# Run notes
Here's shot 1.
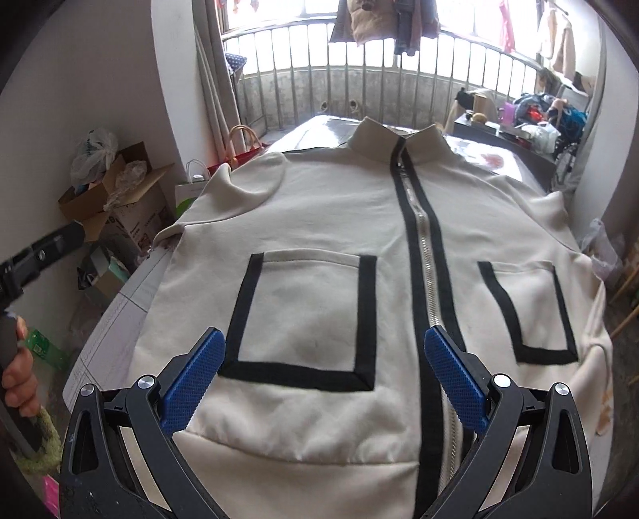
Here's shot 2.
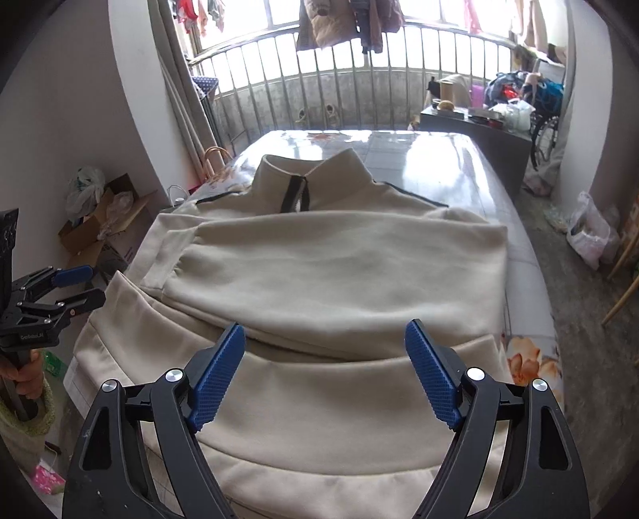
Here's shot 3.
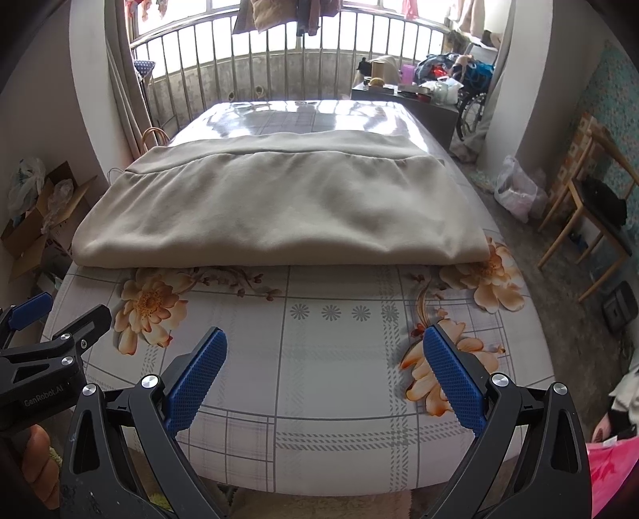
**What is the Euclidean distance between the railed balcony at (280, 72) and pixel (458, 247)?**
86.1 in

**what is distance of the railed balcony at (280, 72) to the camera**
63.0 in

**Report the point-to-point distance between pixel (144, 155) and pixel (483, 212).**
21.6 in

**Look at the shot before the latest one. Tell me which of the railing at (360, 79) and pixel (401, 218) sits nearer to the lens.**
pixel (401, 218)

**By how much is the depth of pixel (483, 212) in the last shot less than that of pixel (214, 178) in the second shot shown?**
7.5 in

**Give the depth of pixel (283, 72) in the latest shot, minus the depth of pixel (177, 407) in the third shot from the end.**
60.4 in

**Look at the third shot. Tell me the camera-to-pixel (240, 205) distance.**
8.7 in

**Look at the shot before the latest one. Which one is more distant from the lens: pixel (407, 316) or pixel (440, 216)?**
pixel (440, 216)

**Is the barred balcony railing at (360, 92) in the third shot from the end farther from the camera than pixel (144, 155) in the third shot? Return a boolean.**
true

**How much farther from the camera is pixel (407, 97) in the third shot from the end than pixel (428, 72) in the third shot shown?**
16.7 in

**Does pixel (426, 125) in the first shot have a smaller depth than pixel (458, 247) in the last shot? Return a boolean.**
false

